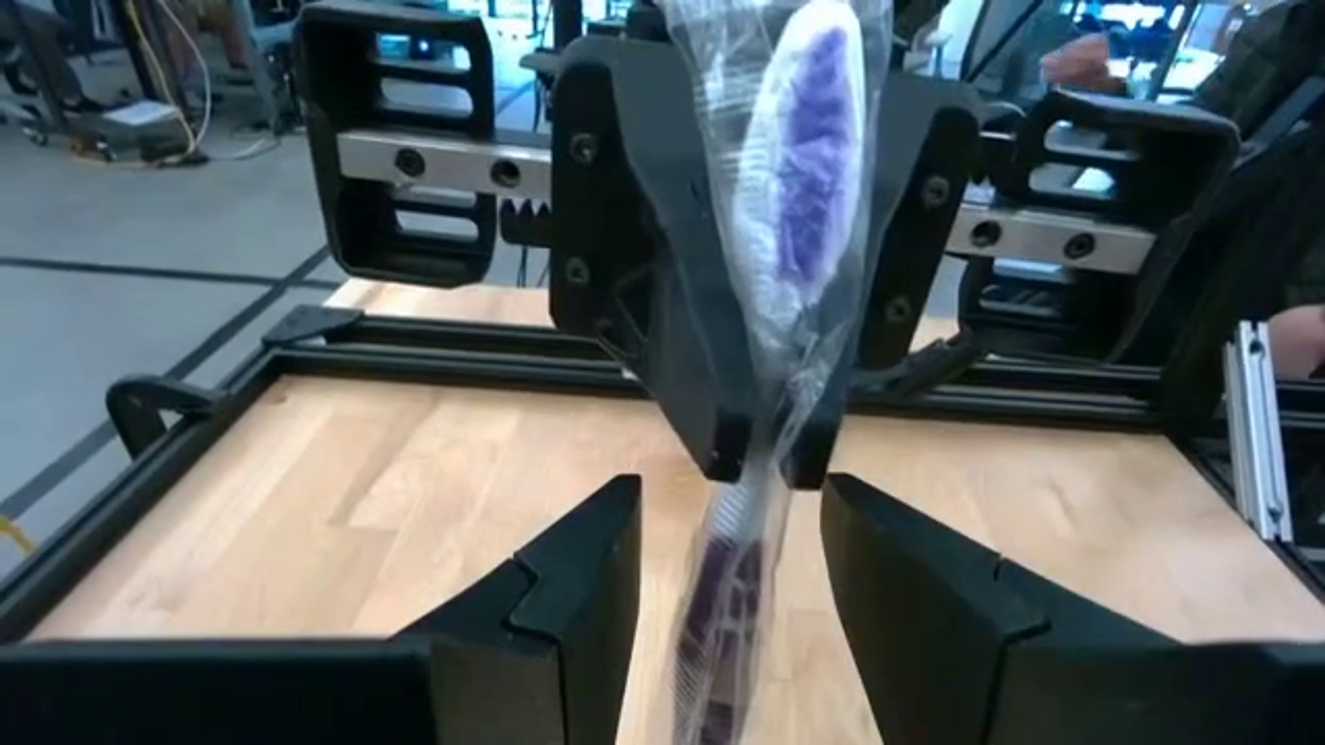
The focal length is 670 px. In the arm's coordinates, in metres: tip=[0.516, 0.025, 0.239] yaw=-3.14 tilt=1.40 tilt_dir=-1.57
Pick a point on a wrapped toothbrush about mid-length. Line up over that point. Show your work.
Wrapped toothbrush about mid-length: pixel (758, 452)
Where the gripper would land: (729, 496)
Offset right in the image ~ 0.001 m
Offset up in the image ~ -0.018 m (measured in the arm's xy plane; from this camera angle, the point appears above the landing spot)
Image right, in the arm's axes = (cos(yaw), sin(yaw)) = (cos(-3.14), sin(-3.14)) = (-1.000, -0.002)
Image up, in the arm's axes = (-sin(yaw), cos(yaw)) = (0.002, -1.000)
Move = offset right * image right + offset up * image up = 0.001 * (-1.000, -0.002) + (-0.018) * (0.002, -1.000) = (-0.001, 0.018) m
Target = tip + move = (0.516, 0.025) + (-0.001, 0.018) = (0.515, 0.043) m
Length of the move = sqrt((-0.001)**2 + 0.018**2) = 0.018 m
Lined up before moving (within 0.02 m)? 0.018 < 0.02, so yes
